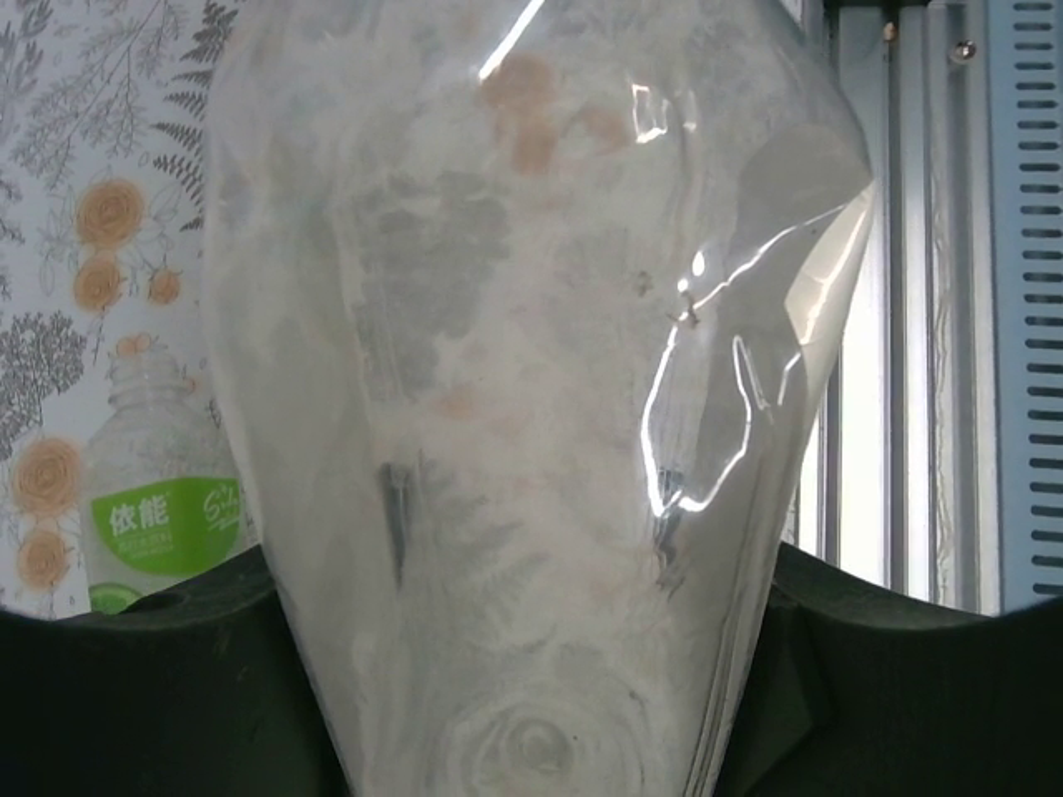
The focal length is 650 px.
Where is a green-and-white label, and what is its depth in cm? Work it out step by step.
Pixel: (175, 527)
Edges: (166, 482), (166, 575)
Span in pixels = 575 - 482 = 93 px
Physical span ≈ 3.8 cm
Depth = focal length * physical span / span in pixels = 650 * 3.8 / 93 = 26.6 cm
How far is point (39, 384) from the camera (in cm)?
34.8
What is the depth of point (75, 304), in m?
0.353
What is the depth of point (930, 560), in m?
0.293
